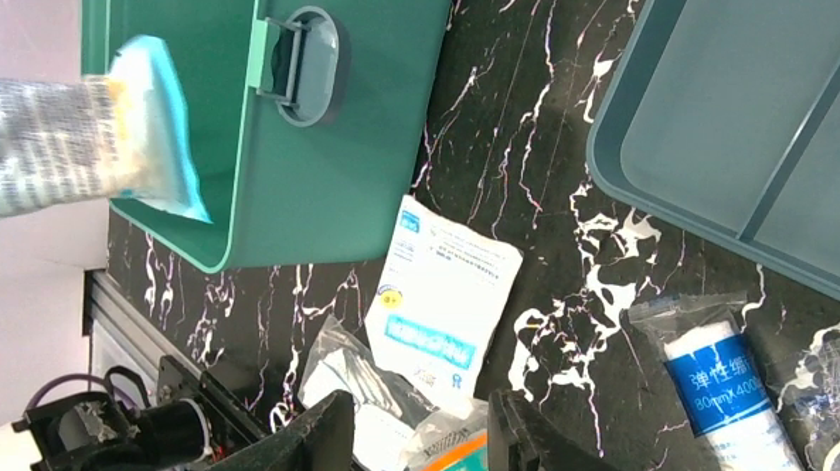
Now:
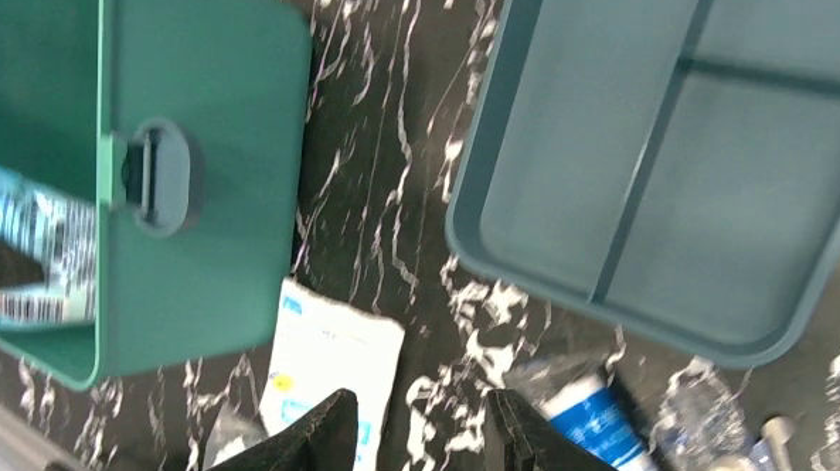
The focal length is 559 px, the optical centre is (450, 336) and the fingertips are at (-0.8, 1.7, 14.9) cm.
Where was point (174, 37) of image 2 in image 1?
out of view
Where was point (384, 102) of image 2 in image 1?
[532, 13]
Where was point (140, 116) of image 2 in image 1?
[294, 5]
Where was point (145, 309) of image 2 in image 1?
[276, 202]
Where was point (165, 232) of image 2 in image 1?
[304, 124]
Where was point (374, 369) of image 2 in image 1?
[484, 295]
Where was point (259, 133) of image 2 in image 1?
[401, 37]
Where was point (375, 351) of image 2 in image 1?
[487, 276]
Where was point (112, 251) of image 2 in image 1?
[254, 137]
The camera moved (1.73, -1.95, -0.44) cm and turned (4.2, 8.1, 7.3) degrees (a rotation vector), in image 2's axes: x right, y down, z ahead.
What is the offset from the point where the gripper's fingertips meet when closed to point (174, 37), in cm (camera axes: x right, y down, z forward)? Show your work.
Match in image 1: out of view, so can't triangulate
Depth by eye ~ 24.7 cm
Right of the camera ~ -12.3 cm
Down from the camera ~ -13.4 cm
From the fingertips = (right, down, depth) - fingertips = (-12.3, -13.4, 24.7) - (-0.8, 1.7, 14.9) = (-11.5, -15.1, 9.8) cm
Between the fingers? no
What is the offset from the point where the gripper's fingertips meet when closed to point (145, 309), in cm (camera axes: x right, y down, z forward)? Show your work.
Match in image 1: (276, 202)
Lens distortion: small
Without the rotation = (276, 202) rotated by (-4.2, -8.1, -7.3) degrees = (174, 267)
Disparity in y = 267 - 309 = -42 px
Pixels from centre = 267 - 336 = -69 px
Depth = (focal length * move down - pixels from centre * move ahead) / disparity = (559 * (-1.95) - (-69) * (-0.44)) / (-42) = (-1090.05 - 30.36) / (-42) = -1120.41 / (-42) = 26.7 cm
Right of the camera = (x - centre x) * depth / focal length = (145 - 450) * 26.7 / 559 = -14.6 cm
Down from the camera = (y - centre y) * depth / focal length = (309 - 336) * 26.7 / 559 = -1.3 cm
From the fingertips = (right, down, depth) - fingertips = (-14.6, -1.3, 26.7) - (-0.8, 1.7, 14.9) = (-13.8, -3.0, 11.8) cm
Between the fingers? no
